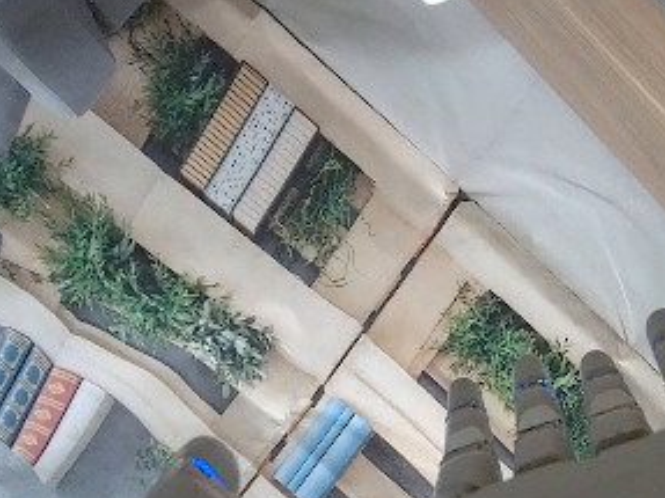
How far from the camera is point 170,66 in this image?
1.898 ft

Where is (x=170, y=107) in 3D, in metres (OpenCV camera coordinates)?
(-0.147, -0.121, 0.583)

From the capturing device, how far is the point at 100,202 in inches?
24.04

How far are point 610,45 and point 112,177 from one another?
489 mm

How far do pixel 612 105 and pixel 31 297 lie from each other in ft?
2.03

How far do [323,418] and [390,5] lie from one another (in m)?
0.40

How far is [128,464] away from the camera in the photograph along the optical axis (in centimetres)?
65.9

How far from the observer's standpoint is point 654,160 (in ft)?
1.21

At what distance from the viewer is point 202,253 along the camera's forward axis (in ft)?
1.94

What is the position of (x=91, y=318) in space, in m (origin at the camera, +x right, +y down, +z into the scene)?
(-0.250, 0.075, 0.638)

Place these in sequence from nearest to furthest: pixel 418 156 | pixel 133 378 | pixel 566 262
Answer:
pixel 566 262, pixel 418 156, pixel 133 378

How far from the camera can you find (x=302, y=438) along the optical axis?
606 millimetres

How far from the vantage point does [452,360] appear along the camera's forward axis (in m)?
0.53

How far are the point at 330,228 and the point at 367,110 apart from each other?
114 millimetres

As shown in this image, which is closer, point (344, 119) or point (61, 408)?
point (344, 119)

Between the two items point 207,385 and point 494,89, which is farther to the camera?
point 207,385

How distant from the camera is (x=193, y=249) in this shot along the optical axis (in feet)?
1.94

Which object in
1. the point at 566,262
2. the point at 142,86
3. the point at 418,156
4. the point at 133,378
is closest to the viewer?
the point at 566,262

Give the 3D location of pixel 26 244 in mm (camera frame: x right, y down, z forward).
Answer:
(-303, 3, 637)

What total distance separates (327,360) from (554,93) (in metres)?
0.35

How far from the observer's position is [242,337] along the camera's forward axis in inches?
23.84

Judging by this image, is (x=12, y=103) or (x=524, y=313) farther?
(x=12, y=103)

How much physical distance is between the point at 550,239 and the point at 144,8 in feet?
1.45
